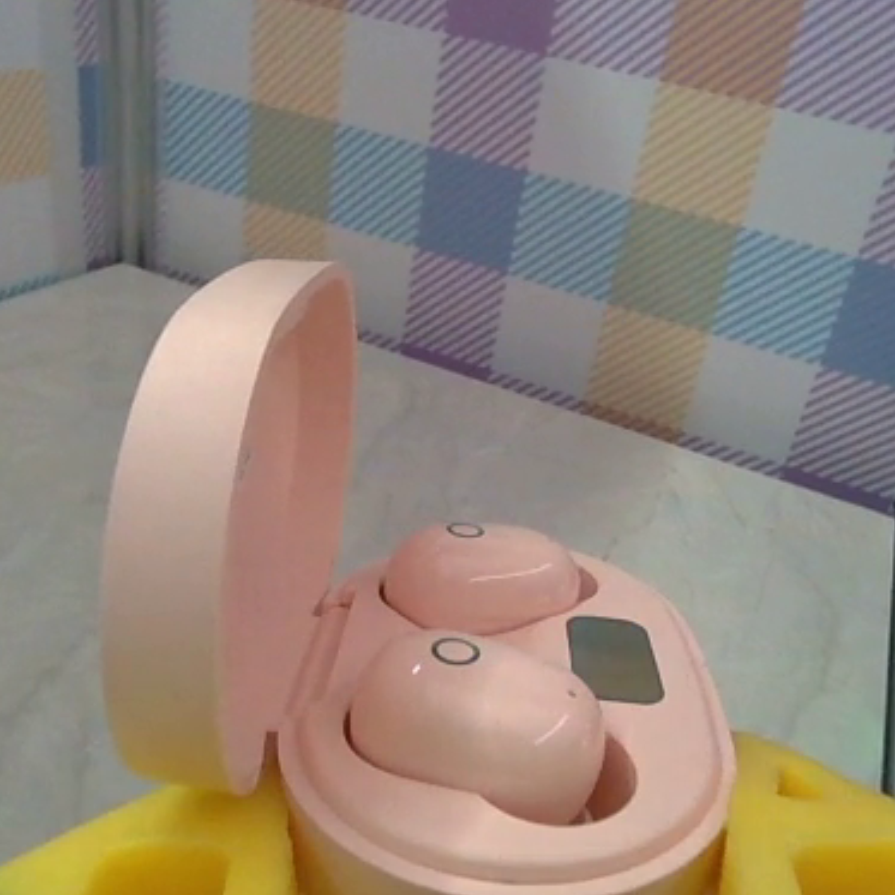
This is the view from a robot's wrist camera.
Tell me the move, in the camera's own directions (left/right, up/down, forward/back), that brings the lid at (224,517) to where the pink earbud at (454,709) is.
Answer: 1.3 cm to the right, 1.6 cm down, 1.6 cm forward.
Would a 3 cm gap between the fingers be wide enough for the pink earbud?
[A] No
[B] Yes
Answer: B
